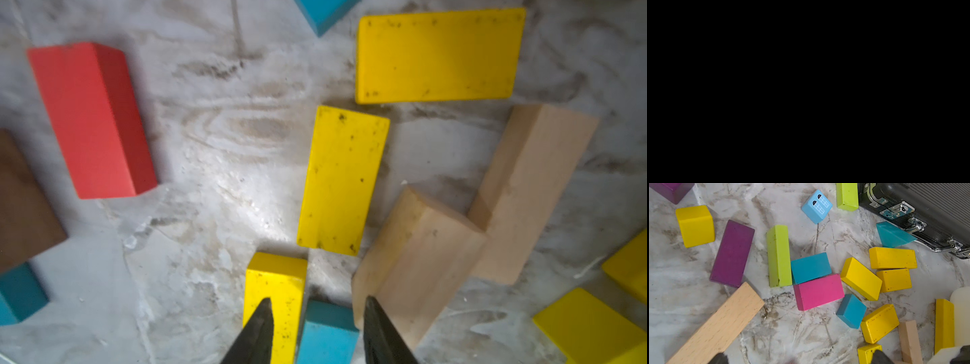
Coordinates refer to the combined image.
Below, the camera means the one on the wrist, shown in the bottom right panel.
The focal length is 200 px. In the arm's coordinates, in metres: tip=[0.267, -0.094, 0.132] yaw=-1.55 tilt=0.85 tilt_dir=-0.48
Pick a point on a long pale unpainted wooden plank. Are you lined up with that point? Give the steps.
Long pale unpainted wooden plank: at (716, 334)
Where the gripper would land, going straight down: (741, 331)
Offset right in the picture ≈ -0.024 m
Offset up in the picture ≈ -0.001 m
Picture right, in the arm's axes = (cos(yaw), sin(yaw)) = (cos(-1.55), sin(-1.55)) = (0.021, -1.000)
Picture up, in the arm's axes = (-sin(yaw), cos(yaw)) = (1.000, 0.021)
Move = offset right × picture right + offset up × picture up = -0.024 × (0.021, -1.000) + (-0.001) × (1.000, 0.021) = (-0.002, 0.024) m
Goal = tip + move = (0.267, -0.094) + (-0.002, 0.024) = (0.265, -0.070) m
Length of the move = √((-0.002)² + 0.024²) = 0.024 m
Lined up (within 0.02 m)? 0.024 ≥ 0.02, so no
